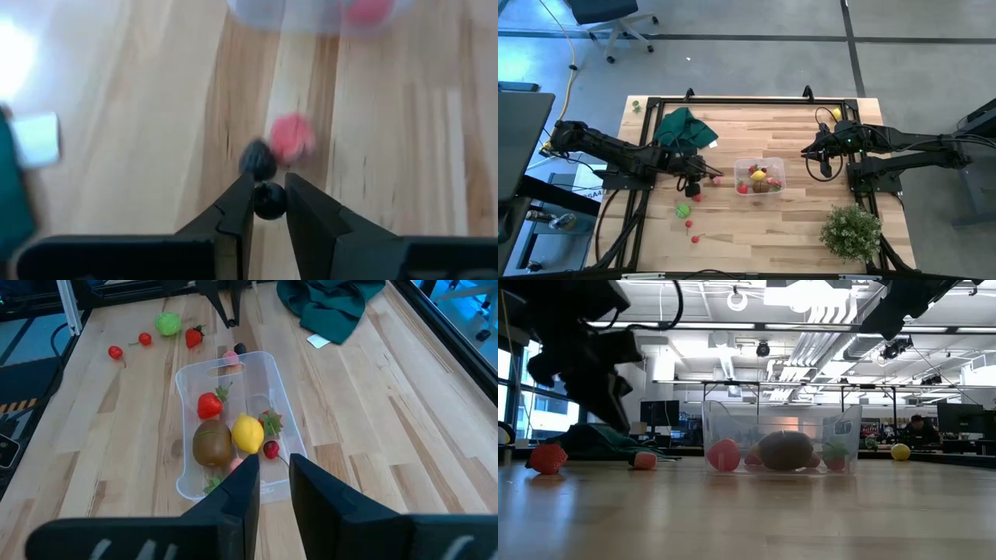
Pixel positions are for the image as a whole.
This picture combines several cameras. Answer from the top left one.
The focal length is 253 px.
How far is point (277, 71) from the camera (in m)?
0.178
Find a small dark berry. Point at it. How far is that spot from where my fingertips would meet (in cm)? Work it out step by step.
Where the fingertips would meet: pixel (274, 186), depth ≈ 11.0 cm
Small dark berry: pixel (270, 201), depth ≈ 9.5 cm
Forward = object depth − fingertip depth = 9.5 − 11.0 = -1.5 cm
Right of the fingertips ≈ -0.3 cm
Down from the fingertips ≈ 0.3 cm
Straight-line distance = √(forward² + right² + down²) = √((-1.5)² + (-0.3)² + 0.3²) = 1.6 cm
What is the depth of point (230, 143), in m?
0.165
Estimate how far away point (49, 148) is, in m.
0.163
